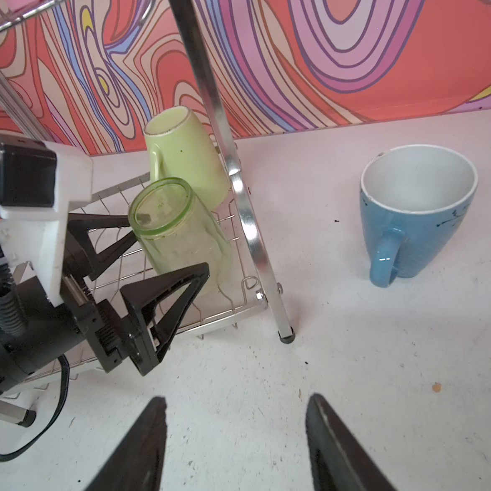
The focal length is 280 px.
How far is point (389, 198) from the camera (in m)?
0.28
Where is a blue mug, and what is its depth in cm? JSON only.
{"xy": [419, 183], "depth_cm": 27.0}
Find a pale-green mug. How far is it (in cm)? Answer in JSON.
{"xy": [185, 157], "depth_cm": 31.0}
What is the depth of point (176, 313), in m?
0.22
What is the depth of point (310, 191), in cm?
40.6
